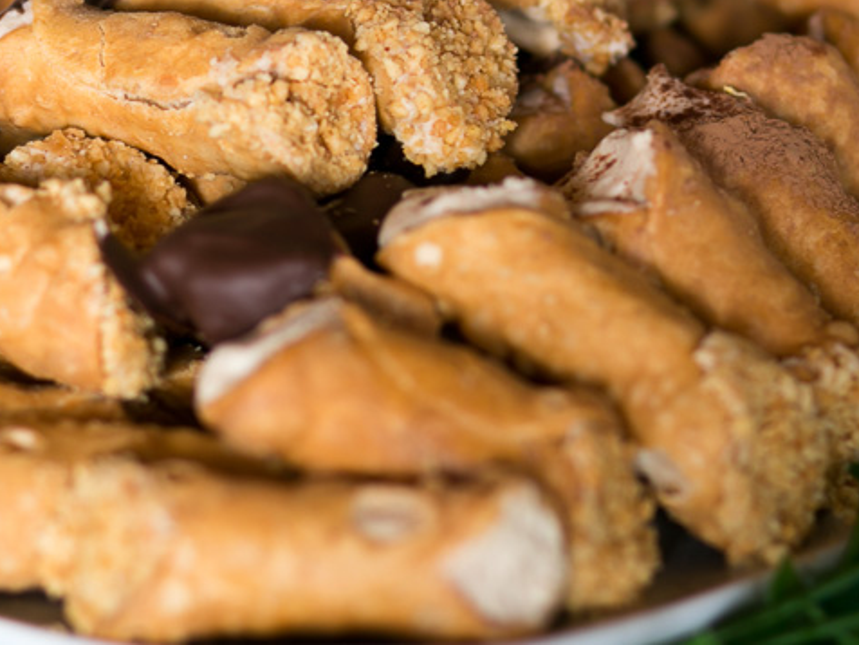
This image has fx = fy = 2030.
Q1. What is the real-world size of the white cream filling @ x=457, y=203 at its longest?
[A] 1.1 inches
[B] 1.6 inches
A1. [A]

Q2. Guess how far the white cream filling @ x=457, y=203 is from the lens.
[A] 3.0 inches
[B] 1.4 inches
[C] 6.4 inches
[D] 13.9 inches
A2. [D]

